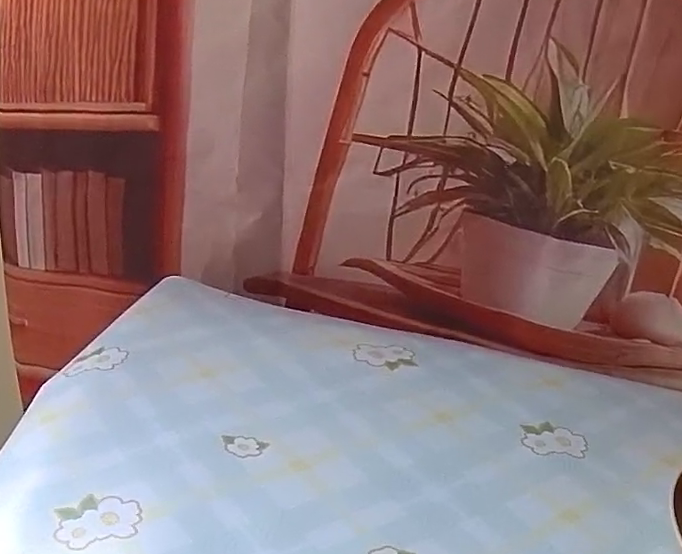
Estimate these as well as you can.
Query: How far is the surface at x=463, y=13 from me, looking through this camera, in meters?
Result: 0.575 m
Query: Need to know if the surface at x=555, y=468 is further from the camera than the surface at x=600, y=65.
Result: no
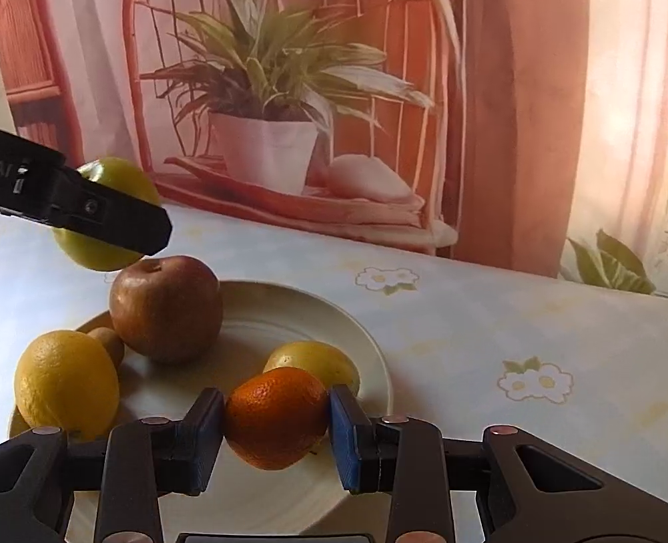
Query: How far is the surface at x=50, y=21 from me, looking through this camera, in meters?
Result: 0.546 m
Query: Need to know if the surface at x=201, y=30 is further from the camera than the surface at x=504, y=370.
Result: yes
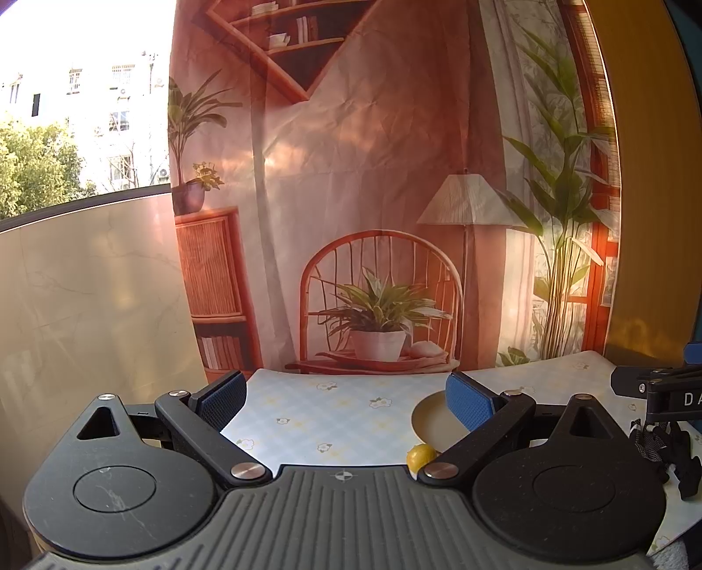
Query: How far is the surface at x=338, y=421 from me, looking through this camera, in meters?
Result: 0.585 m
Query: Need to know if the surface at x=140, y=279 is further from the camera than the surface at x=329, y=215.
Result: yes
